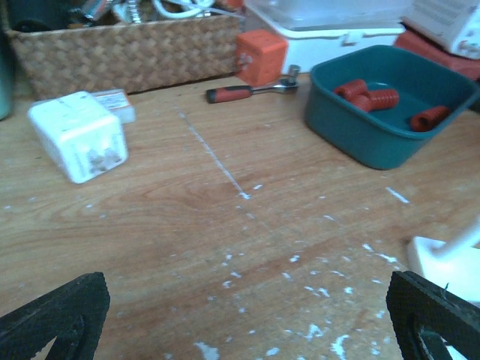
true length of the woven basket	249 mm.
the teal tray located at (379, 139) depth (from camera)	312 mm.
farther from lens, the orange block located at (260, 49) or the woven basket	The orange block.
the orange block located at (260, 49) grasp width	72 mm.
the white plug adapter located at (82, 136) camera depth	242 mm.
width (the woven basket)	79 mm.
